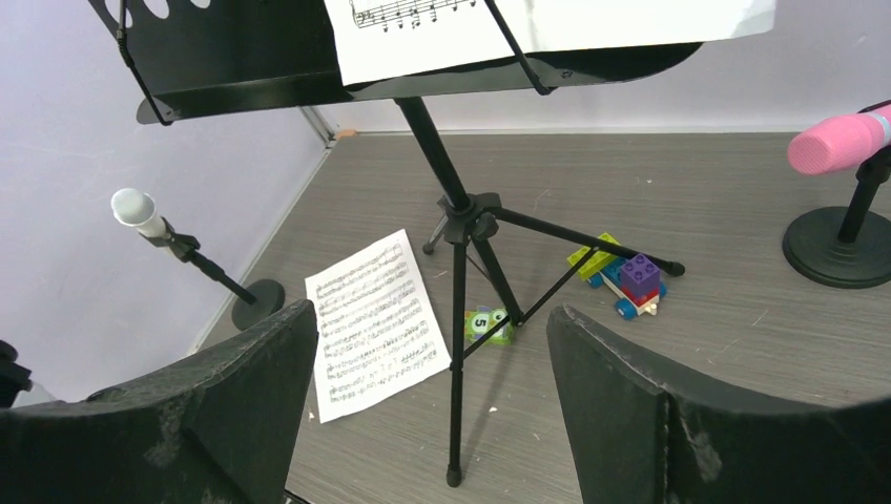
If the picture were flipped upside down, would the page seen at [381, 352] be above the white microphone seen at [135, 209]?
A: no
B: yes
B
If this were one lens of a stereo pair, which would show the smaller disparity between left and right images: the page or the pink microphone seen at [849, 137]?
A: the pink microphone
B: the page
B
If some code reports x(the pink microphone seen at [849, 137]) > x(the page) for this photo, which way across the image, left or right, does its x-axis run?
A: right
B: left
A
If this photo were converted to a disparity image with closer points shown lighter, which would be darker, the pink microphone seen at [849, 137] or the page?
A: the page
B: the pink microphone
A
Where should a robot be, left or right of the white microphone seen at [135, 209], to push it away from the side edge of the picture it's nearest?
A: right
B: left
B
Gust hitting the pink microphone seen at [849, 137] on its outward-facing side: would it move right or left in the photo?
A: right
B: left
B
